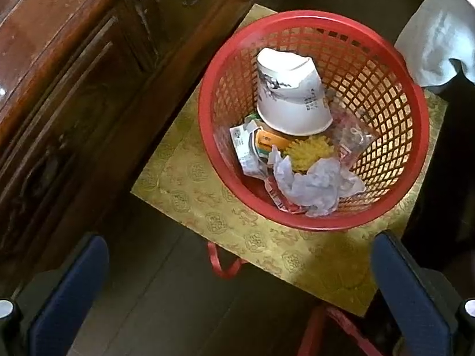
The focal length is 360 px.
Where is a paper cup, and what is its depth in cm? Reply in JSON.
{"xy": [291, 97], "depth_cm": 34.8}
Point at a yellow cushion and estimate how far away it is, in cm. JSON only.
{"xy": [181, 190], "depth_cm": 46.6}
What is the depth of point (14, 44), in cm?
23.1
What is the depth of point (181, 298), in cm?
59.1
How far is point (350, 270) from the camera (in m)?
0.432
